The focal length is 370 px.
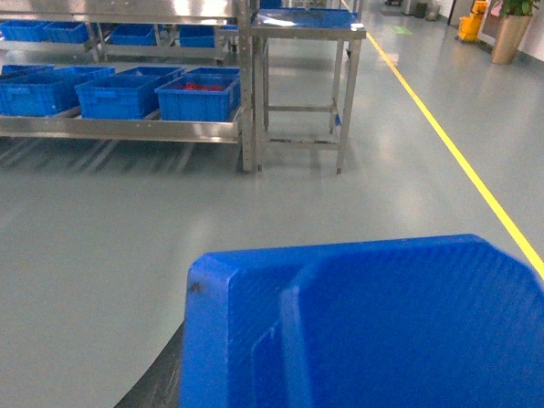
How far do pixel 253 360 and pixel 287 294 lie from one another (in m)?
0.014

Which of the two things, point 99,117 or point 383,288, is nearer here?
point 383,288

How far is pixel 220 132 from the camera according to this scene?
1854 mm

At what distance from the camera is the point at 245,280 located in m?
0.077

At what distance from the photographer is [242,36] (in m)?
1.690

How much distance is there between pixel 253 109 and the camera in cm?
203.9

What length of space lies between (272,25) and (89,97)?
3.162 feet

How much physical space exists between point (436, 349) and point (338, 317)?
0.020 meters

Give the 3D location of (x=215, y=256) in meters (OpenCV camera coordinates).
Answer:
(-0.014, 0.013, 0.091)

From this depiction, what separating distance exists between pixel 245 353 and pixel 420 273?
0.118ft

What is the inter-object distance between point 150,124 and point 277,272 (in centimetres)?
191.3

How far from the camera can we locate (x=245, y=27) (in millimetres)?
1688

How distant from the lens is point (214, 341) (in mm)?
71

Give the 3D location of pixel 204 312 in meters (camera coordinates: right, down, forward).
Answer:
(-0.014, 0.023, 0.079)

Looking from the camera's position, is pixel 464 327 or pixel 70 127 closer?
pixel 464 327

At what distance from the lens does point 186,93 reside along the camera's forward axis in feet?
5.858

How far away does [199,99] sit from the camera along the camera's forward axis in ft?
5.896

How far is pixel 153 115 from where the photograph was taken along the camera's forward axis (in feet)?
6.273

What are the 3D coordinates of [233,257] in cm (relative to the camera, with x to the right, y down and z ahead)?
(-0.9, 1.2, 8.4)

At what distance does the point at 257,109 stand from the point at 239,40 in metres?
0.373

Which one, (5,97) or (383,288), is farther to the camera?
(5,97)
